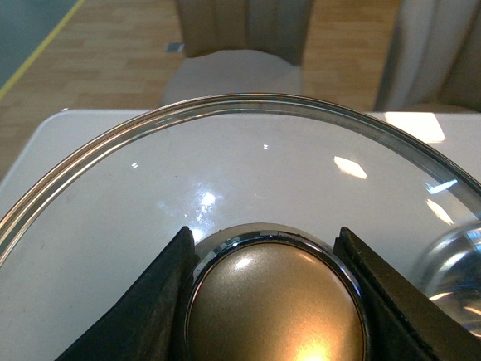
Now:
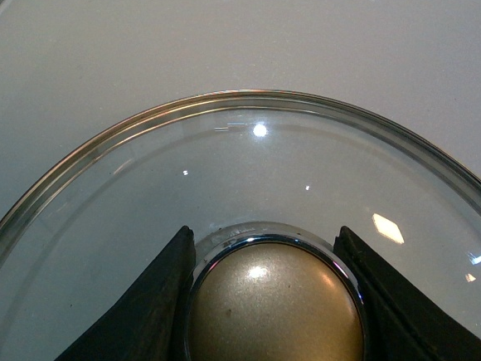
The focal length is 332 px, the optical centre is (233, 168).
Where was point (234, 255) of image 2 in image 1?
moved
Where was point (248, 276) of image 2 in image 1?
moved
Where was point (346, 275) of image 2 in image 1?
on the gripper
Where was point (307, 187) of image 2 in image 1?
out of view
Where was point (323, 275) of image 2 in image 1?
moved
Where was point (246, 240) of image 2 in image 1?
moved
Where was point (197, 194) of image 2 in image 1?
out of view
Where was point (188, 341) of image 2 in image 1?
on the gripper
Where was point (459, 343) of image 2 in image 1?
on the gripper
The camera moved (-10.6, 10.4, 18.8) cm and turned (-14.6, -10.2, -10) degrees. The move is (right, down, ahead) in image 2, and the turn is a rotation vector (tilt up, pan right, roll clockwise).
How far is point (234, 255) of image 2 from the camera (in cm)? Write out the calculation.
Match in image 1: it moved, so can't triangulate
Depth by eye ≈ 8.0 cm
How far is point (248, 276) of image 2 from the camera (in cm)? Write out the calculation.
Match in image 1: it moved, so can't triangulate
Depth by eye ≈ 7.8 cm
